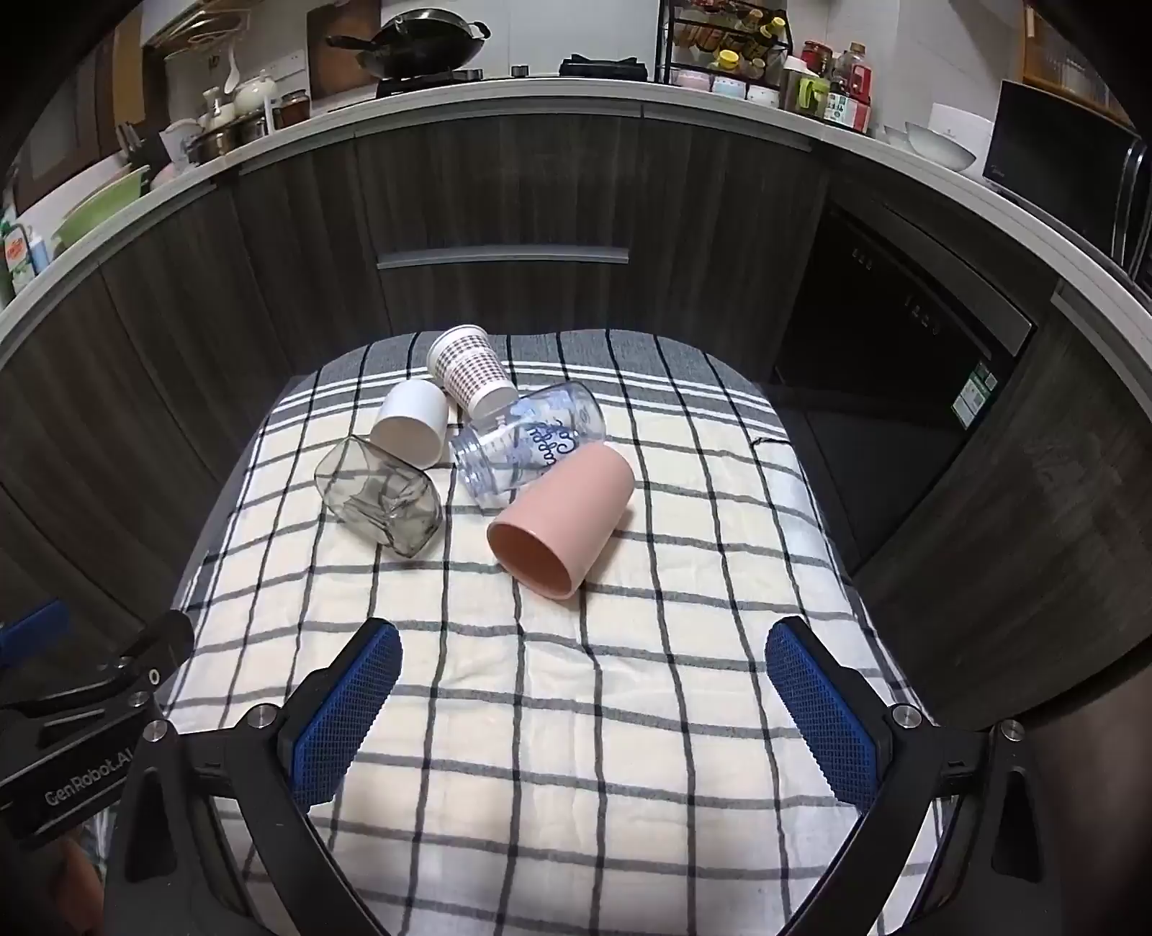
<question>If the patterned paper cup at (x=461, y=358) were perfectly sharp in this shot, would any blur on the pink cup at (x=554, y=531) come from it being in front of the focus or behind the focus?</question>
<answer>In front of the focus</answer>
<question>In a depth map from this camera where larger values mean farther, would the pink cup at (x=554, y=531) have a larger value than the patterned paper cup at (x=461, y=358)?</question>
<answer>No</answer>
